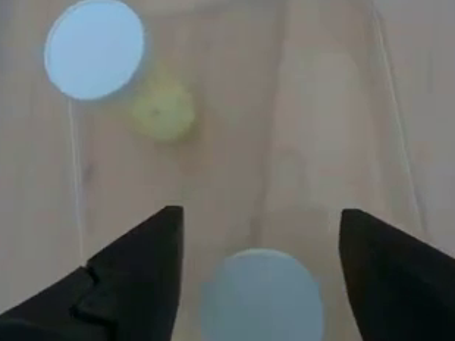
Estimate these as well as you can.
[request] Planning a pinch grasp on the white cap seen at (96,43): how wide is it (centimeters)? Leave out the unit.
[reply] 2.3
[request] camera to the white cap seen at (96,43) distance pls
I need it in centimeters. Leave out the unit.
[reply] 10.1
